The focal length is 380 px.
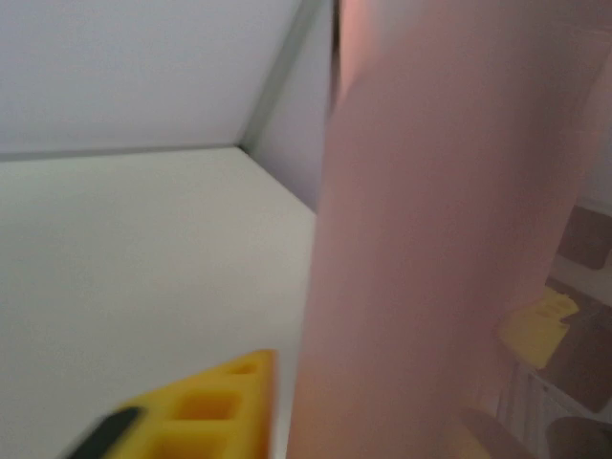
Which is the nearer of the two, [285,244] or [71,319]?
[71,319]

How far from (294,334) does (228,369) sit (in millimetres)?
418

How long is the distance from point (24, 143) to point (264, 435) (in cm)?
63.5

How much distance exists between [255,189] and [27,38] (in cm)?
39.7

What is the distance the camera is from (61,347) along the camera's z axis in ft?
1.114

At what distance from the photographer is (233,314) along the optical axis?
464 millimetres

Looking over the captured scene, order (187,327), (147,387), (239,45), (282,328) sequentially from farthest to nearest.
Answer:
(239,45)
(282,328)
(187,327)
(147,387)

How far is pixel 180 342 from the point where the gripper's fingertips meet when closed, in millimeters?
345

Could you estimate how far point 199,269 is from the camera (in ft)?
1.625

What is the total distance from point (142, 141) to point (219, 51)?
22.1cm

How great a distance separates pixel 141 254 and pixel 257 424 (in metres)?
0.452

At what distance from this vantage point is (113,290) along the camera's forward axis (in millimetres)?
411

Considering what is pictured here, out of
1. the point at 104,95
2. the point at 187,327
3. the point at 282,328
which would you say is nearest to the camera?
the point at 187,327

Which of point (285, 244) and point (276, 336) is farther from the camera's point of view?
point (285, 244)

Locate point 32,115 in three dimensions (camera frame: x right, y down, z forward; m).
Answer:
(-0.382, -0.162, 0.525)

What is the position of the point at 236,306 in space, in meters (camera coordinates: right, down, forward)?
(-0.084, 0.097, 0.476)

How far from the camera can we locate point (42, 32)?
468 millimetres

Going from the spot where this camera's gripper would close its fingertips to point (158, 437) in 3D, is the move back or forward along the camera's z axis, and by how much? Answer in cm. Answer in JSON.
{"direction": "back", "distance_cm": 3.7}

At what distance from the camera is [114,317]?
0.386m

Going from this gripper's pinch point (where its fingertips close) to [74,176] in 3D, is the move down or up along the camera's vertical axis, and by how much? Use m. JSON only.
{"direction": "up", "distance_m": 0.109}

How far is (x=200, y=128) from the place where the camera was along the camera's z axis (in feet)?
2.595

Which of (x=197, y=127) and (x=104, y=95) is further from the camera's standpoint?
(x=197, y=127)

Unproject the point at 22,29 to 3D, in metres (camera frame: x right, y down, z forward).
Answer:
(-0.340, -0.243, 0.451)

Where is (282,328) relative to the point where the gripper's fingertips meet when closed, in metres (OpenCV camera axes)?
(-0.028, 0.092, 0.389)

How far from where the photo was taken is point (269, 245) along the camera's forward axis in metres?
0.605

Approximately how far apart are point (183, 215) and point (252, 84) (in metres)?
0.399

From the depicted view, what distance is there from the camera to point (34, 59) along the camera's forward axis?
48.3 centimetres
